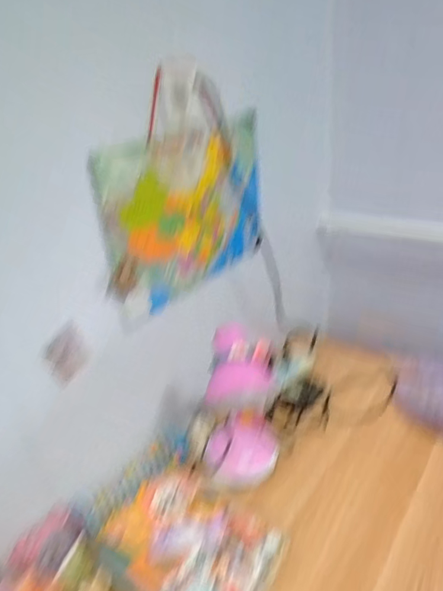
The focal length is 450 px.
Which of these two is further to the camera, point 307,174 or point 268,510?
point 307,174

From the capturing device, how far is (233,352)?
69.9 centimetres

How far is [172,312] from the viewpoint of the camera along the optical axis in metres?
1.005

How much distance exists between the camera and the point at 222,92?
102.2 cm

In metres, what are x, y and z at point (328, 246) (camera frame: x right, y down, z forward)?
(0.313, -0.143, 1.322)

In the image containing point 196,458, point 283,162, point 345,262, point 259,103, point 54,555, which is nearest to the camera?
point 54,555

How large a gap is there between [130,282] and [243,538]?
1.478 ft

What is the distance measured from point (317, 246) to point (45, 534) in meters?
0.989

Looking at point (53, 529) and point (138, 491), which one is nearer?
point (53, 529)

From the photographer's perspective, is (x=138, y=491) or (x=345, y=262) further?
(x=345, y=262)

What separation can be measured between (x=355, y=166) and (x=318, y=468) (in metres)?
0.714

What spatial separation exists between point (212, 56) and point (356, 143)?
0.385 m

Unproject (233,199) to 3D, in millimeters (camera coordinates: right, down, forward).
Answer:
(25, -193, 911)

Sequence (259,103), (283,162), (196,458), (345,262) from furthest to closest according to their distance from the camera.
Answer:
(345,262)
(283,162)
(259,103)
(196,458)

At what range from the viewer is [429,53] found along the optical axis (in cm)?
78.7

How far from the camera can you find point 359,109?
97.5 cm

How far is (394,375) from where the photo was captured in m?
1.092

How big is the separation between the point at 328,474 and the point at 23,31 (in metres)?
0.934

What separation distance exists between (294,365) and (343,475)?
0.957 feet

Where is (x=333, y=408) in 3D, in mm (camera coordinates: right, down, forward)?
(251, 253, 1011)

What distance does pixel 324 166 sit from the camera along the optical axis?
1.145 metres

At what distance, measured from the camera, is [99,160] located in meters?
0.665

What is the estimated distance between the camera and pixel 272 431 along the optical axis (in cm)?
90.5
